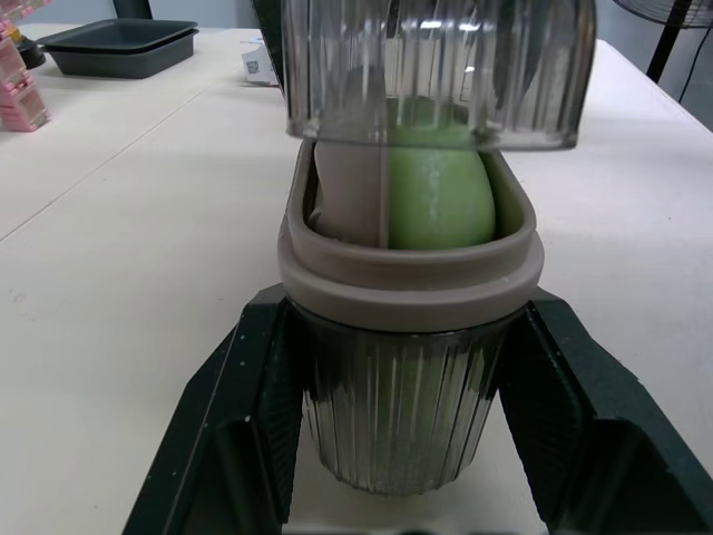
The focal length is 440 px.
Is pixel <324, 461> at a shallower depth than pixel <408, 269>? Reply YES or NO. NO
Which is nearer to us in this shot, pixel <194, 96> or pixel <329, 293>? pixel <329, 293>
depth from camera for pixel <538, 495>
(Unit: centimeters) around 7.3 centimeters
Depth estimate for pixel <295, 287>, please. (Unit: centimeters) around 6.8 centimeters
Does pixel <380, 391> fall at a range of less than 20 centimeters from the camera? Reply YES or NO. YES
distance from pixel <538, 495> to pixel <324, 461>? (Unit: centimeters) around 4.2 centimeters
